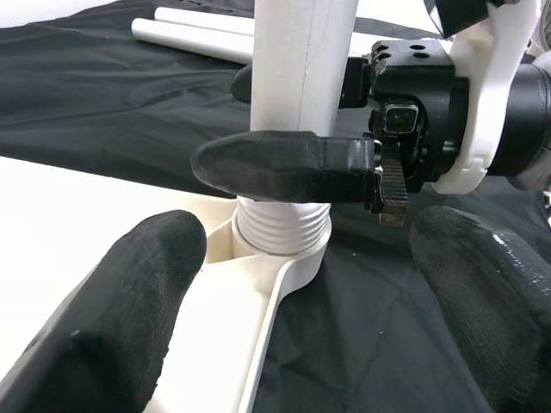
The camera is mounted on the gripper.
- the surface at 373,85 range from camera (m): 0.141
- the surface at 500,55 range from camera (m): 0.111
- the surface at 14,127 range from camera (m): 0.297
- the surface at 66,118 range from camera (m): 0.315
